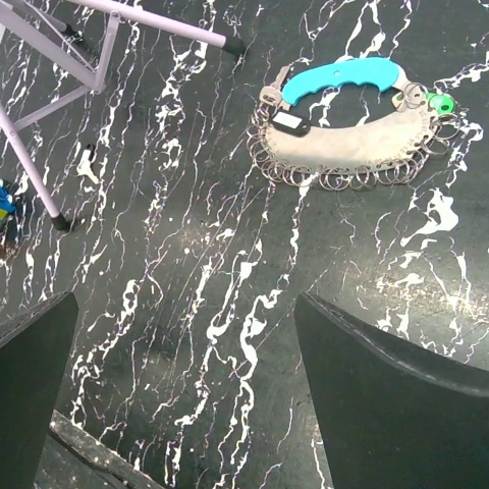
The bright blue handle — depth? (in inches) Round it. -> 16 in
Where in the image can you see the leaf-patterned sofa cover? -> not in frame
